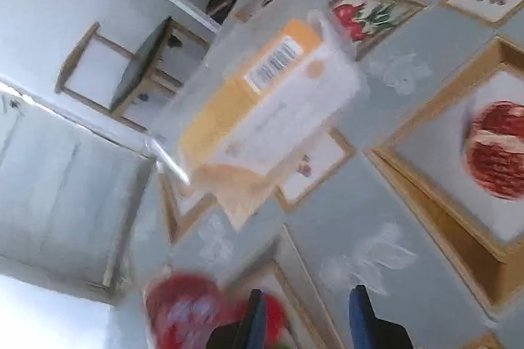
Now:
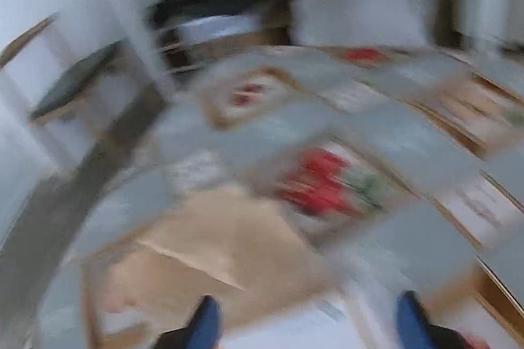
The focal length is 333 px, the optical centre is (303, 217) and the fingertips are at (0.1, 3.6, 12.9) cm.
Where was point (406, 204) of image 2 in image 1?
[416, 14]
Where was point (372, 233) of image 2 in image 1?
[388, 44]
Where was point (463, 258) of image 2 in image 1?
[480, 38]
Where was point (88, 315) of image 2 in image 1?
[167, 210]
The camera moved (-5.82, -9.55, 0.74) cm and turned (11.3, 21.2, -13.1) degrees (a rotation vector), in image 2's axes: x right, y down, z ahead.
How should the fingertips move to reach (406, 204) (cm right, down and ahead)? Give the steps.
Match in image 1: (416, 14)
Lens distortion: too large to triangulate
Estimated depth ≈ 27.9 cm
Right of the camera ≈ 8.9 cm
Down from the camera ≈ -1.2 cm
Offset = (right, down, depth) - fingertips = (8.9, -1.2, 27.9) - (0.1, 3.6, 12.9) = (8.8, -4.8, 15.0) cm
Would closing now pinch that exact spot? no
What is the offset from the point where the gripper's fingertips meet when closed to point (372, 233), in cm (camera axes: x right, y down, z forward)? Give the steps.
Match in image 1: (388, 44)
Lens distortion: too large to triangulate
Estimated depth ≈ 26.9 cm
Right of the camera = (x - centre x) × depth / focal length = (372 - 303) × 26.9 / 333 = 5.6 cm
Down from the camera = (y - centre y) × depth / focal length = (233 - 217) × 26.9 / 333 = 1.3 cm
Offset = (right, down, depth) - fingertips = (5.6, 1.3, 26.9) - (0.1, 3.6, 12.9) = (5.5, -2.3, 14.0) cm
Would closing now pinch that exact spot? no
